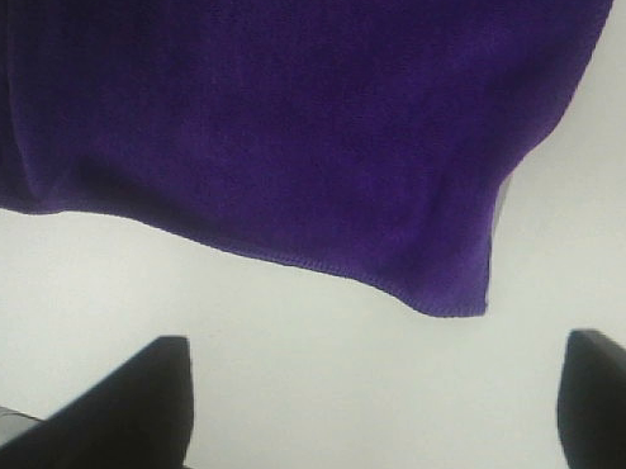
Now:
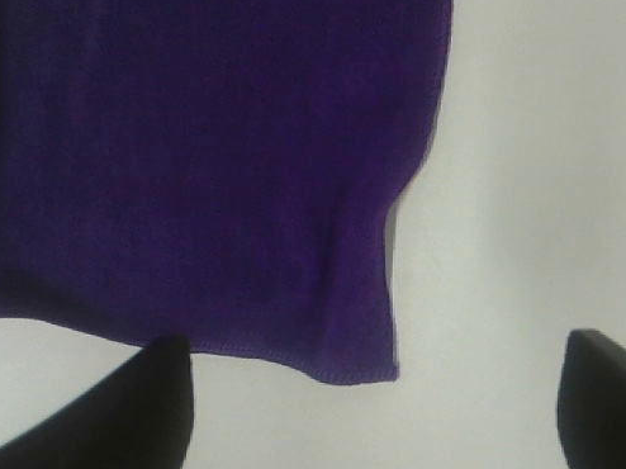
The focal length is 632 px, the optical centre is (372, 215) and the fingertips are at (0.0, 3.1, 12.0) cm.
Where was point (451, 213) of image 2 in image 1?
[569, 182]
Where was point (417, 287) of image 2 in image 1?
[519, 236]
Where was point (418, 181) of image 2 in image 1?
[541, 147]
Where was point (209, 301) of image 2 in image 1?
[307, 221]
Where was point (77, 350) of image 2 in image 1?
[169, 245]
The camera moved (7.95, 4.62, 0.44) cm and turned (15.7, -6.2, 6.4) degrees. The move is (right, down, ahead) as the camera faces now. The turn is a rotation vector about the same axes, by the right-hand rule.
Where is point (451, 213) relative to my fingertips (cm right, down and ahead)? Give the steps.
Match in image 1: (569, 182)
Lens distortion: small
Corrected for the turn = (569, 182) rotated by (-15.7, 6.2, -6.4) degrees = (657, 332)
Shift in x = 657 - 451 = 206 px
Pixels from centre = 657 - 372 = 285 px
Depth = (focal length * move right - pixels from centre * move ahead) / shift = (632 * 7.95 - 285 * 0.44) / 206 = (5024.4 - 125.4) / 206 = 4899 / 206 = 23.8 cm
Right of the camera = (x - centre x) * depth / focal length = (451 - 372) * 23.8 / 632 = 3.0 cm
Down from the camera = (y - centre y) * depth / focal length = (213 - 215) * 23.8 / 632 = -0.1 cm
From the fingertips = (right, down, depth) - fingertips = (3.0, -0.1, 23.8) - (0.0, 3.1, 12.0) = (3.0, -3.2, 11.8) cm
Between the fingers? no
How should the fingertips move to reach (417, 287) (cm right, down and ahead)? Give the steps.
Match in image 1: (519, 236)
Lens distortion: small
Corrected for the turn = (519, 236) rotated by (-15.7, 6.2, -6.4) degrees = (614, 397)
Shift in x = 614 - 417 = 197 px
Pixels from centre = 614 - 372 = 242 px
Depth = (focal length * move right - pixels from centre * move ahead) / shift = (632 * 7.95 - 242 * 0.44) / 197 = (5024.4 - 106.48) / 197 = 4917.92 / 197 = 25.0 cm
Right of the camera = (x - centre x) * depth / focal length = (417 - 372) * 25.0 / 632 = 1.8 cm
Down from the camera = (y - centre y) * depth / focal length = (287 - 215) * 25.0 / 632 = 2.8 cm
From the fingertips = (right, down, depth) - fingertips = (1.8, 2.8, 25.0) - (0.0, 3.1, 12.0) = (1.8, -0.3, 13.0) cm
Between the fingers? no
